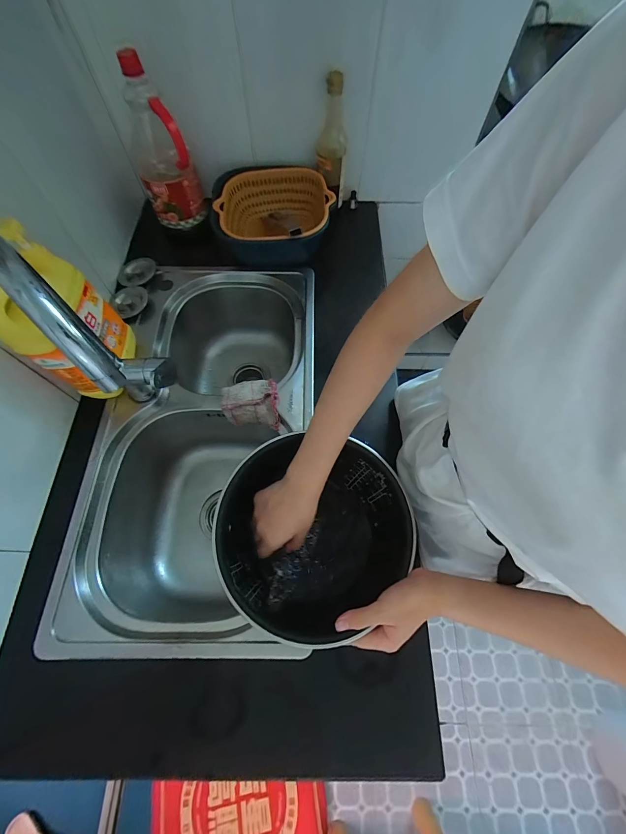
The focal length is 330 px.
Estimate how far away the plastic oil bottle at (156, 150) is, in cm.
60.6
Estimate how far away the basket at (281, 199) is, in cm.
71.3
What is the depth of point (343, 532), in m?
0.36
